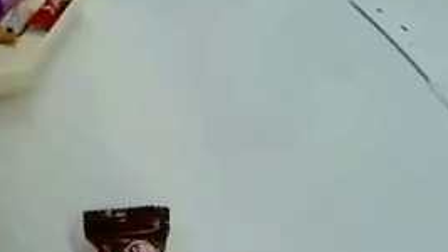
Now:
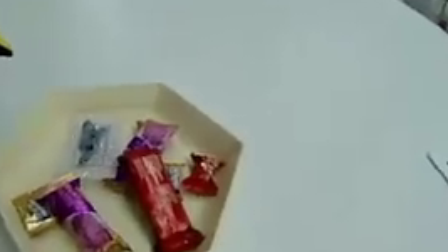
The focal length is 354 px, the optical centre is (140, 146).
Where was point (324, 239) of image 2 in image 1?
[197, 63]
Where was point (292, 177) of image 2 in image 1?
[165, 9]
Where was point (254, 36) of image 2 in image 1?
out of view
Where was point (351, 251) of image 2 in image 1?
[234, 76]
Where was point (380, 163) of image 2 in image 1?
[284, 0]
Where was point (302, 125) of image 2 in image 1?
out of view
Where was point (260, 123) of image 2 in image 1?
out of view
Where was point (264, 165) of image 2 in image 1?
[133, 1]
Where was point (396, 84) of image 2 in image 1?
out of view
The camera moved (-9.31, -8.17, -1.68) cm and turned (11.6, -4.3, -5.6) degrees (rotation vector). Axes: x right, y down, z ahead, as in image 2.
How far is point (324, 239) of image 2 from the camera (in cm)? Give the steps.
In image 1: (197, 63)
Lens distortion: too large to triangulate
Estimated depth ≈ 26.2 cm
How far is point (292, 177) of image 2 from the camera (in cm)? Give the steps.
In image 1: (165, 9)
Lens distortion: too large to triangulate
Estimated depth ≈ 31.3 cm
